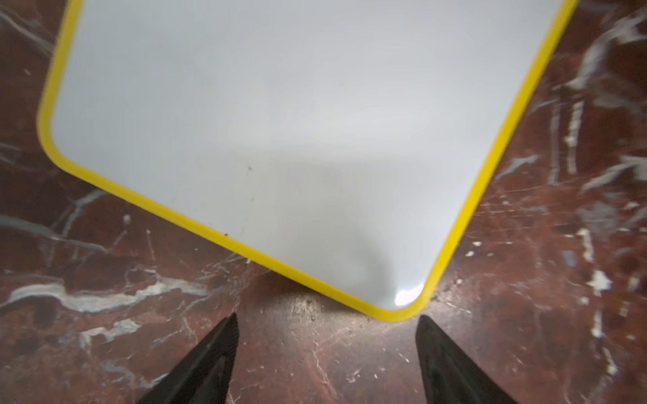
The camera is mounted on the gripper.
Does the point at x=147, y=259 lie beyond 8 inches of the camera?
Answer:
No
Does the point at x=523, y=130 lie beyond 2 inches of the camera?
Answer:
Yes
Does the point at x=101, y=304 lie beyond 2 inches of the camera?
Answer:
Yes
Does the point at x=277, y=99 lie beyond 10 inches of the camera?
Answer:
No
